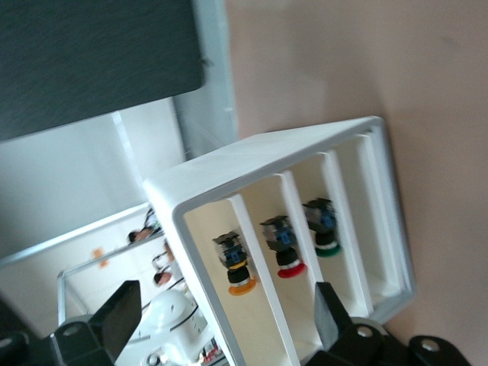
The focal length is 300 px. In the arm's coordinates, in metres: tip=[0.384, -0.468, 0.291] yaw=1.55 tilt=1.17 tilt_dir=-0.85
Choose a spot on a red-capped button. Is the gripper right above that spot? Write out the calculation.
Red-capped button: pixel (283, 248)
Where the gripper would land: right of the picture
Offset right in the picture ≈ -0.098 m
Offset up in the picture ≈ -0.164 m
Picture right, in the arm's axes = (cos(yaw), sin(yaw)) = (cos(1.55), sin(1.55)) = (0.021, 1.000)
Picture up, in the arm's axes = (-sin(yaw), cos(yaw)) = (-1.000, 0.021)
Move = offset right × picture right + offset up × picture up = -0.098 × (0.021, 1.000) + (-0.164) × (-1.000, 0.021) = (0.162, -0.101) m
New position = tip + move = (0.384, -0.468) + (0.162, -0.101) = (0.546, -0.569) m
Distance to move = √(0.162² + (-0.101)²) = 0.191 m
Lined up (within 0.02 m)? 0.191 ≥ 0.02, so no
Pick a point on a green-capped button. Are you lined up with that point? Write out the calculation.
Green-capped button: pixel (322, 226)
Where the gripper would land: right of the picture
Offset right in the picture ≈ -0.095 m
Offset up in the picture ≈ -0.157 m
Picture right, in the arm's axes = (cos(yaw), sin(yaw)) = (cos(1.55), sin(1.55)) = (0.021, 1.000)
Picture up, in the arm's axes = (-sin(yaw), cos(yaw)) = (-1.000, 0.021)
Move = offset right × picture right + offset up × picture up = -0.095 × (0.021, 1.000) + (-0.157) × (-1.000, 0.021) = (0.155, -0.098) m
New position = tip + move = (0.384, -0.468) + (0.155, -0.098) = (0.539, -0.566) m
Distance to move = √(0.155² + (-0.098)²) = 0.183 m
Lined up (within 0.02 m)? 0.183 ≥ 0.02, so no
